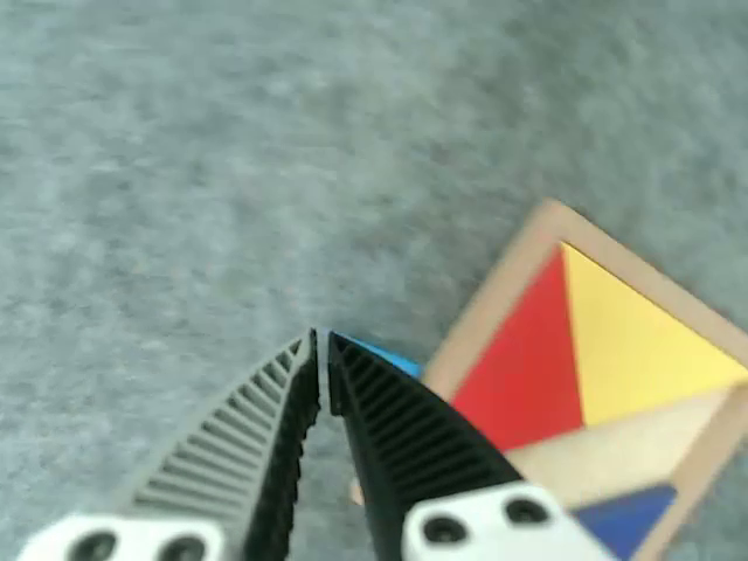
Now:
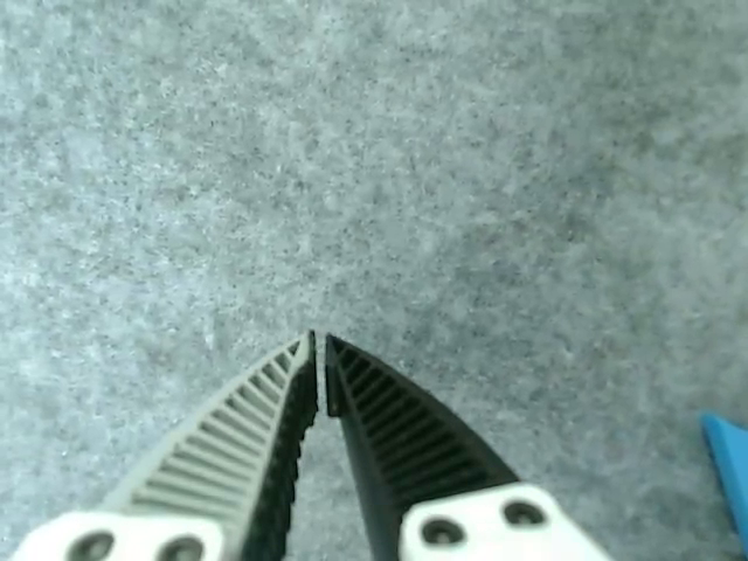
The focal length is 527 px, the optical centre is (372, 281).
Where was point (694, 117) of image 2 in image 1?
[295, 69]
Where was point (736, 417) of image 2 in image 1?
[360, 330]
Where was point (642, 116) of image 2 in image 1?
[246, 68]
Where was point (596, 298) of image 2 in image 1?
[225, 235]
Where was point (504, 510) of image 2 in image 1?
on the gripper
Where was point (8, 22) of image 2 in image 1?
out of view
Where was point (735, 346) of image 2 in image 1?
[352, 270]
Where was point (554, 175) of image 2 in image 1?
[170, 124]
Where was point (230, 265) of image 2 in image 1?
out of view
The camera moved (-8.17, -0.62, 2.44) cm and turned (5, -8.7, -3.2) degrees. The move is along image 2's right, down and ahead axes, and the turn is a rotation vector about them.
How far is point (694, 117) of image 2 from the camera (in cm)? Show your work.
Same point in image 1: (295, 69)
Lens distortion: small
Corrected for the turn = (295, 69) rotated by (-5, 8.7, 3.2) degrees = (387, 121)
Disparity in x = 387 - 694 = -307 px
Pixels from centre = 387 - 372 = 15 px
Depth = (focal length * move right - pixels from centre * move ahead) / disparity = (527 * (-8.17) - 15 * 2.44) / (-307) = (-4305.59 - 36.6) / (-307) = -4342.19 / (-307) = 14.1 cm
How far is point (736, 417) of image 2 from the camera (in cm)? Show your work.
Same point in image 1: (360, 330)
Lens distortion: small
Corrected for the turn = (360, 330) rotated by (-5, 8.7, 3.2) degrees = (437, 379)
Disparity in x = 437 - 736 = -299 px
Pixels from centre = 437 - 372 = 65 px
Depth = (focal length * move right - pixels from centre * move ahead) / disparity = (527 * (-8.17) - 65 * 2.44) / (-299) = (-4305.59 - 158.6) / (-299) = -4464.19 / (-299) = 14.9 cm
